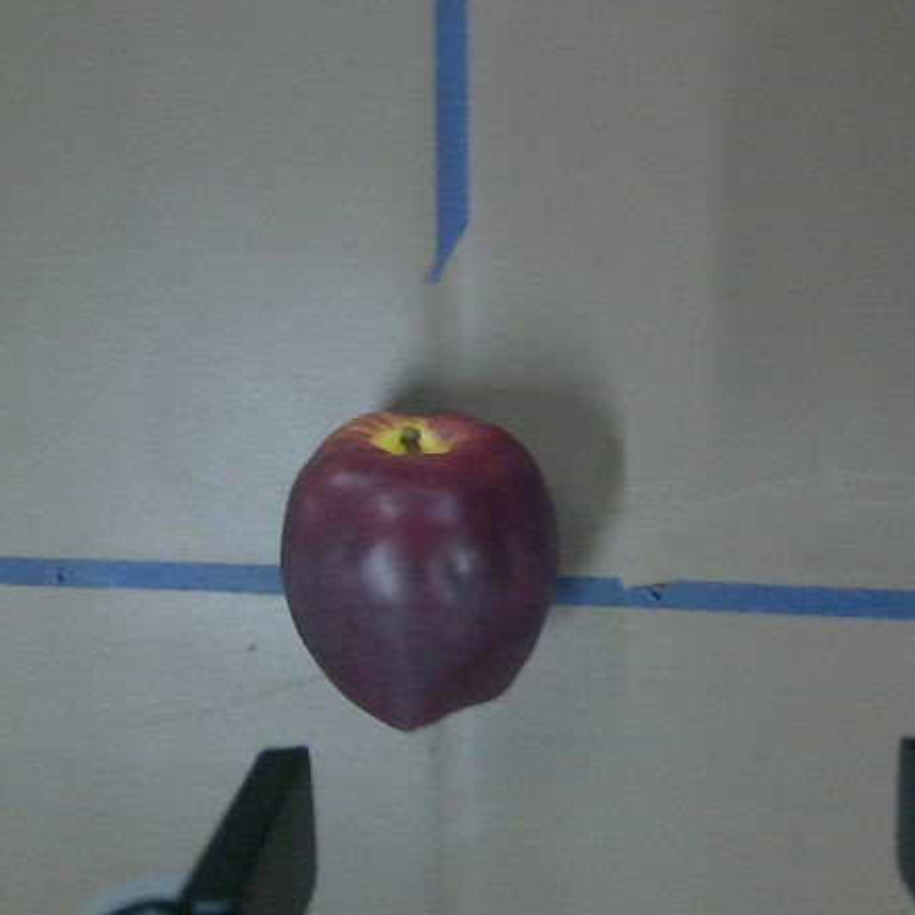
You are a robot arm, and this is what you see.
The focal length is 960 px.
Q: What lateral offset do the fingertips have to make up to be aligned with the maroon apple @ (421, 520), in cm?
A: It comes to 4.0 cm to the left.
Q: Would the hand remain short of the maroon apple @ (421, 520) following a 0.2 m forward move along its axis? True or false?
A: False
